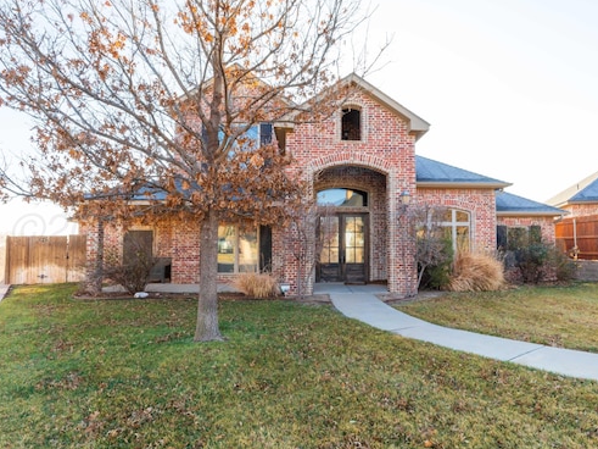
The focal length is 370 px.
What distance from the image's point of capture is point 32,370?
4775 millimetres

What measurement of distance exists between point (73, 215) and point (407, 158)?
8.22 m

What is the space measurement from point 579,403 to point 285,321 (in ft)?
15.5

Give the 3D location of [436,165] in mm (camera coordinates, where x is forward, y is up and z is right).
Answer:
(13498, 2198, 5138)

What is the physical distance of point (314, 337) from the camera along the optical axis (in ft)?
19.2

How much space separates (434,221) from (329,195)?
401 centimetres

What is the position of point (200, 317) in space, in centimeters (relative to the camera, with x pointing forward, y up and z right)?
(575, -143, -150)

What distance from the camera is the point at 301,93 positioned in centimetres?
585

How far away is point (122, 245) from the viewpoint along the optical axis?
40.5 feet

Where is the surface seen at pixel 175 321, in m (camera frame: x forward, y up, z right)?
(7.18, -1.85, -2.33)

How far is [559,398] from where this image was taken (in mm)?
3369

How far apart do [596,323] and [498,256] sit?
5968 mm

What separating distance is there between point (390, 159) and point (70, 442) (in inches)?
370

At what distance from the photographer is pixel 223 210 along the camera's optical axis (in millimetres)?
5883

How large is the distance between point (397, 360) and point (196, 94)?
16.2 feet

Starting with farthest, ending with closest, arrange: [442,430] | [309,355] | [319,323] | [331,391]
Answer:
1. [319,323]
2. [309,355]
3. [331,391]
4. [442,430]

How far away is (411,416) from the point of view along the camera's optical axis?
319cm

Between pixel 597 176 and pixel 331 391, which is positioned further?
pixel 597 176

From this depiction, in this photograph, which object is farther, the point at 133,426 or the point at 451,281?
the point at 451,281

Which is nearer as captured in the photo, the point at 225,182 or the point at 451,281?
the point at 225,182

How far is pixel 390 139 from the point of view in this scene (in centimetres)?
1053

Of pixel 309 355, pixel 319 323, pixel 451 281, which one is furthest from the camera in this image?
pixel 451 281

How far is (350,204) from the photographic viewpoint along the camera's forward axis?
510 inches
